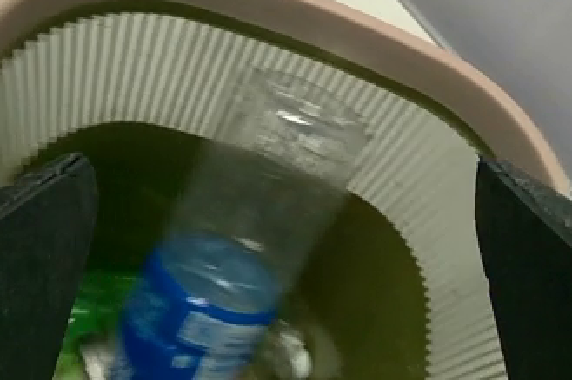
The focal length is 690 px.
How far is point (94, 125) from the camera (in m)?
0.331
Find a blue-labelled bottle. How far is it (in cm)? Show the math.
Location: (263, 193)
Endpoints: (157, 247), (276, 309)
Span in the image = √((276 - 157)² + (309 - 247)²) = 134 px
True span ≈ 6.3 cm
Distance = focal length · true span / span in the image = 690 · 6.3 / 134 = 32.4 cm
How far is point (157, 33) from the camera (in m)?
0.298
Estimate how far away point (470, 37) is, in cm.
80.5
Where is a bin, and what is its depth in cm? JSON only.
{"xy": [108, 54], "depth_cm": 29.7}
